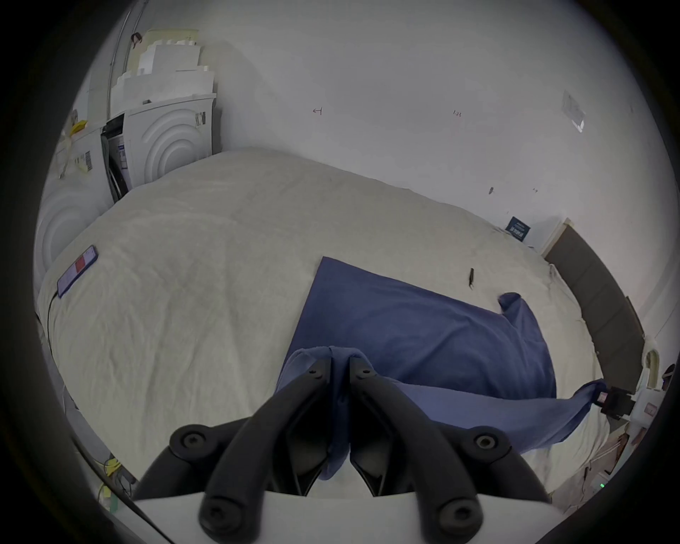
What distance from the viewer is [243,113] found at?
0.82m

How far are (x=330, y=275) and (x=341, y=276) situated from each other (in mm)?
19

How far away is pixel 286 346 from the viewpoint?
26.1 cm

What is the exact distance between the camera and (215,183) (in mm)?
528

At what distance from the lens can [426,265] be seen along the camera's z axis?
46.3 centimetres

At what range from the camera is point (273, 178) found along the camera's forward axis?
0.63m

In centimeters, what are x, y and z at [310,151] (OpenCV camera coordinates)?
(-15.8, -64.1, 93.0)

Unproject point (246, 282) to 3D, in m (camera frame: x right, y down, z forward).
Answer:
(-0.158, 0.017, 0.315)

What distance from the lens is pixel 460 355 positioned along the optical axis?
29.5cm

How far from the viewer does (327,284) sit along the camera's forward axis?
0.35 m

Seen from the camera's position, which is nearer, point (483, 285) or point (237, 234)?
point (237, 234)

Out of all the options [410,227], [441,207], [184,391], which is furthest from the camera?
[441,207]

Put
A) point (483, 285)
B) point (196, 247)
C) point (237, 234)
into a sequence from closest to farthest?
point (196, 247) → point (237, 234) → point (483, 285)

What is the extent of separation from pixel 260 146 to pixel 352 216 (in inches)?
33.67

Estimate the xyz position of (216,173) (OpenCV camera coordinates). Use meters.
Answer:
(-0.454, -0.365, 0.586)

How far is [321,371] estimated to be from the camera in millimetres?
92

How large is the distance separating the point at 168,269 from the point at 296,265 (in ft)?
0.83

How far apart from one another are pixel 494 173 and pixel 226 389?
1.27 meters

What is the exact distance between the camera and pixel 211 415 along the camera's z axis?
6.68 inches

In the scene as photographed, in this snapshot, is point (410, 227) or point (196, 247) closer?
point (196, 247)

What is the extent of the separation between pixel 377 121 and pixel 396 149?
0.539ft

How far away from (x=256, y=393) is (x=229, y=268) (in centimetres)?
21.7

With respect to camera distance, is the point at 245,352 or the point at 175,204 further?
the point at 175,204
